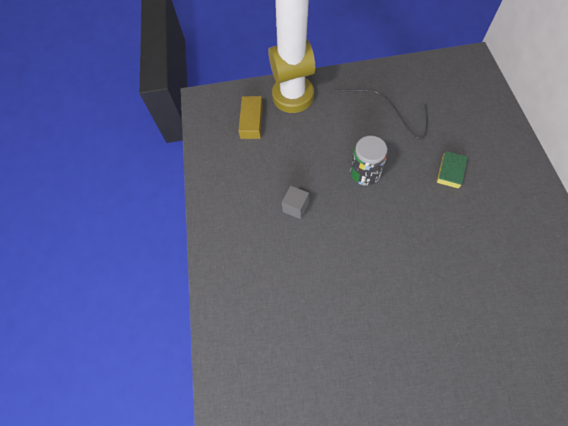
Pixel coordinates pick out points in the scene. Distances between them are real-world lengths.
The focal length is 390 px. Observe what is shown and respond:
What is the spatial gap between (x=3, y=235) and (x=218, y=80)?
1.510m

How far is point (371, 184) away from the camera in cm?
101.9

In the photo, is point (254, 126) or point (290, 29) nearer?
point (290, 29)

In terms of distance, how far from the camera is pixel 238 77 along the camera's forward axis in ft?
8.146

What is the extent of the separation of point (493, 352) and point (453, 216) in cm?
32.4

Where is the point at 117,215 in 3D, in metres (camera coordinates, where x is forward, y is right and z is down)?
(2.091, -0.901, 0.013)

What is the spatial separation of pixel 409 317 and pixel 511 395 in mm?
244

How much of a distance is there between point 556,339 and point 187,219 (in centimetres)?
89.6

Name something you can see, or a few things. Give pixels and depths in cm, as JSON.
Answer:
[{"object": "sponge", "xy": [452, 170], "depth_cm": 100.5}, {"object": "block", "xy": [250, 117], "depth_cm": 110.1}]

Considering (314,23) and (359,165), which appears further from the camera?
(314,23)

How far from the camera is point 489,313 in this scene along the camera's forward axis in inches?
34.11

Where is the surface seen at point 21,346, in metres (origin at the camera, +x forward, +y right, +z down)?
(1.813, -1.231, 0.625)

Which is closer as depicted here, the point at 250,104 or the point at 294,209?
the point at 294,209

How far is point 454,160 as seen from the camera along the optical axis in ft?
3.335

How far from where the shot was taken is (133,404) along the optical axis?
66.05 inches

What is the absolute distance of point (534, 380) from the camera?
0.803 meters

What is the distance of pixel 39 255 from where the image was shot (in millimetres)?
2011

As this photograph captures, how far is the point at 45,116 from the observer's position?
2.431 m
